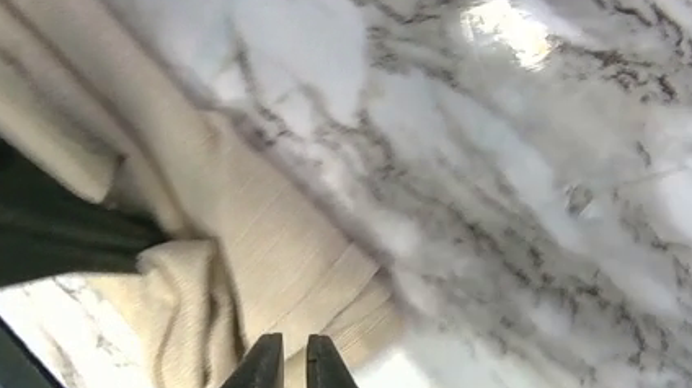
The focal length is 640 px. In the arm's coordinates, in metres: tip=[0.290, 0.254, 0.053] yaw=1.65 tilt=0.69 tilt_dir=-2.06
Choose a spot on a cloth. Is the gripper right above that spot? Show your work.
Cloth: at (13, 35)
Going straight down, the gripper lands at: (367, 288)
Error right in the picture: about -0.126 m
Error up in the picture: about 0.056 m
Picture right, in the arm's axes = (cos(yaw), sin(yaw)) = (cos(1.65), sin(1.65)) = (-0.079, 0.997)
Picture up, in the arm's axes = (-sin(yaw), cos(yaw)) = (-0.997, -0.079)
Move = error right * picture right + error up * picture up = -0.126 * (-0.079, 0.997) + 0.056 * (-0.997, -0.079) = (-0.046, -0.130) m
New position = tip + move = (0.290, 0.254) + (-0.046, -0.130) = (0.244, 0.124) m
Distance to move = sqrt((-0.046)^2 + (-0.130)^2) = 0.138 m
Lined up (within 0.02 m)? 0.138 >= 0.02, so no
